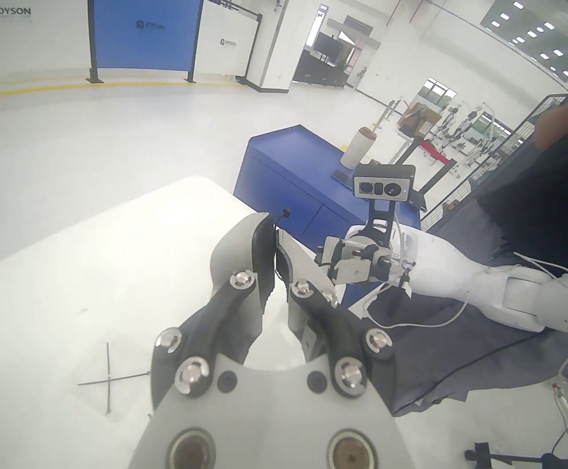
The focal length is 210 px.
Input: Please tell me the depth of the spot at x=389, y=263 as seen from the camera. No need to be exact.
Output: 0.2 m.
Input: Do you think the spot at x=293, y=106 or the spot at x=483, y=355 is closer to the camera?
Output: The spot at x=483, y=355.
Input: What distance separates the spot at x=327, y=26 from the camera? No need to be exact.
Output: 4.8 m.
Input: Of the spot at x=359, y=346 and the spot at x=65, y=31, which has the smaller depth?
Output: The spot at x=359, y=346.
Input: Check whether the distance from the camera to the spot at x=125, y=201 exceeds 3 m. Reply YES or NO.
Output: NO.
